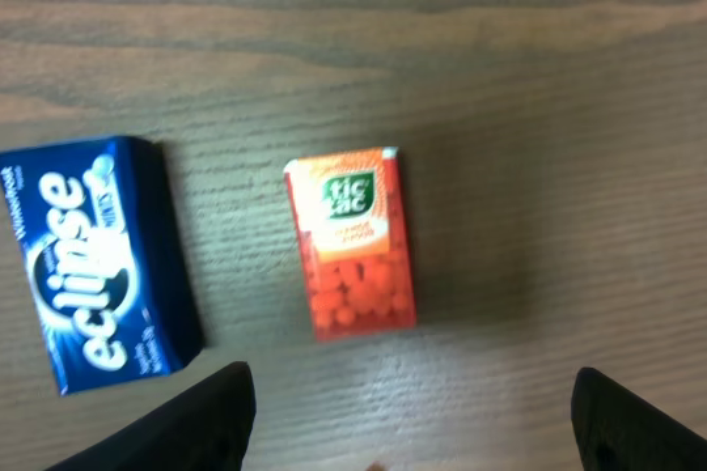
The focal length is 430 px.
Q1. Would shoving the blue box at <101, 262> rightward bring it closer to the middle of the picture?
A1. yes

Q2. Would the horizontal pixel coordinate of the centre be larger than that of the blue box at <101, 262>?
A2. yes

